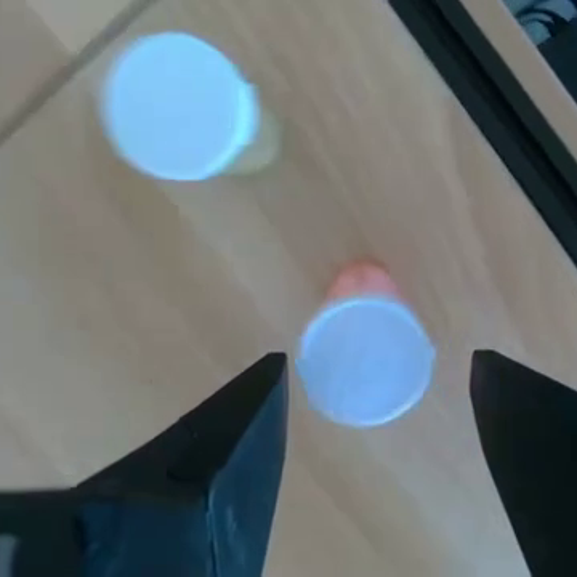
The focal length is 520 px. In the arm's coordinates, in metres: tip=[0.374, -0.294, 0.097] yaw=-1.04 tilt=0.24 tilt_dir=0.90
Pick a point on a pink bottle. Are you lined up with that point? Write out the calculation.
Pink bottle: pixel (366, 356)
Spot straight below the gripper: (381, 378)
Error right in the image ≈ -0.003 m
Error up in the image ≈ 0.006 m
Image right, in the arm's axes = (cos(yaw), sin(yaw)) = (cos(-1.04), sin(-1.04)) = (0.506, -0.862)
Image up, in the arm's axes = (-sin(yaw), cos(yaw)) = (0.862, 0.506)
Move = error right * image right + error up * image up = -0.003 * (0.506, -0.862) + 0.006 * (0.862, 0.506) = (0.004, 0.006) m
Target = tip + move = (0.374, -0.294) + (0.004, 0.006) = (0.378, -0.288) m
Length of the move = sqrt(0.004^2 + 0.006^2) = 0.007 m
Lined up (within 0.02 m)? 0.007 < 0.02, so yes
